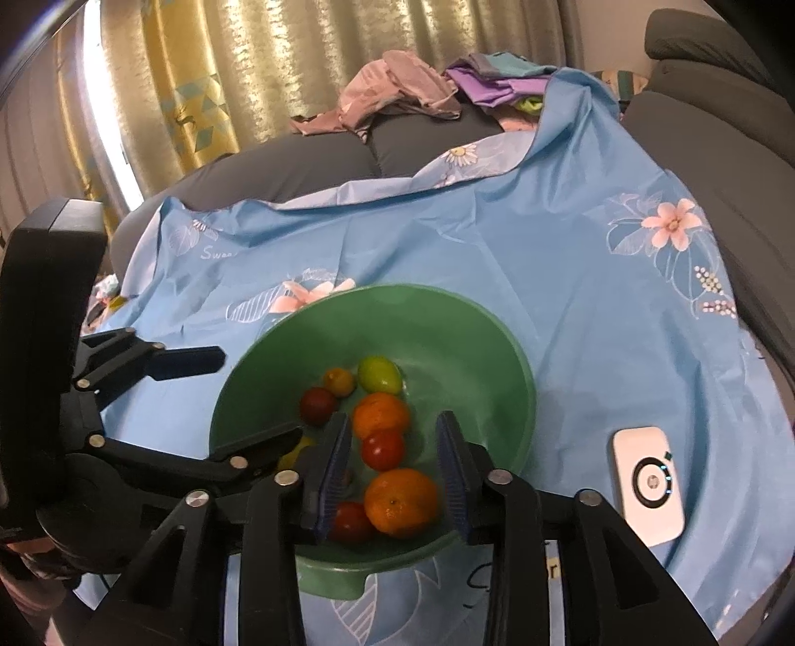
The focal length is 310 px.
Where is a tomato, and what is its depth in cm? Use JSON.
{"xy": [382, 447], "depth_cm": 18.5}
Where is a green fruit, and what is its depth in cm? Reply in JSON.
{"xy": [379, 375], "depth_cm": 24.1}
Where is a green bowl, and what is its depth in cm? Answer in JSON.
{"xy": [459, 362], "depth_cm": 23.3}
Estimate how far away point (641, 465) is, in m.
0.155
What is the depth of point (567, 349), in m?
0.256
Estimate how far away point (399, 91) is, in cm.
43.5
